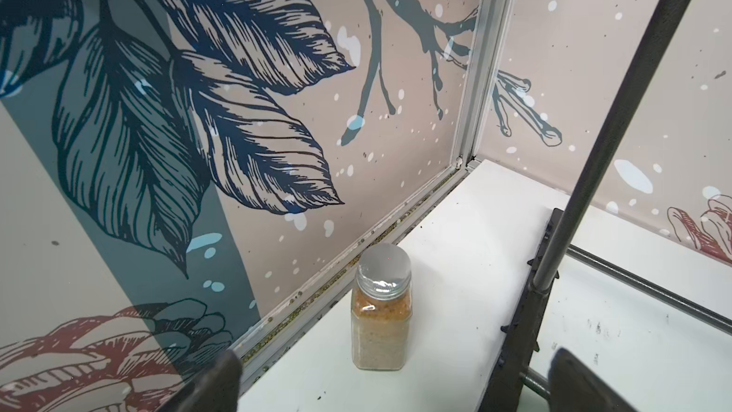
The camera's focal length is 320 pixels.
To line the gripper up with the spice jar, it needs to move 0.9 cm left.
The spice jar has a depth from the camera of 24.5 cm.
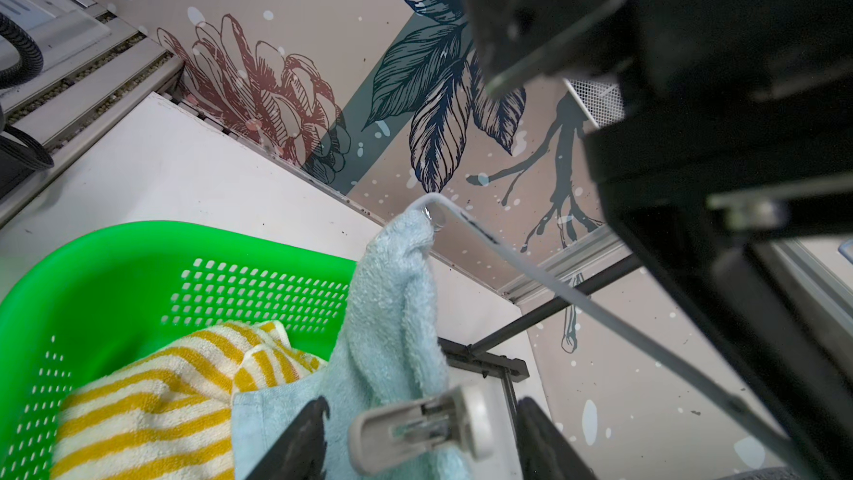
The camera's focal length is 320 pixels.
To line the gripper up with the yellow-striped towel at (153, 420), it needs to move 14.3 cm left.
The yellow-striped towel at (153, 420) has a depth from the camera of 17.1 cm.
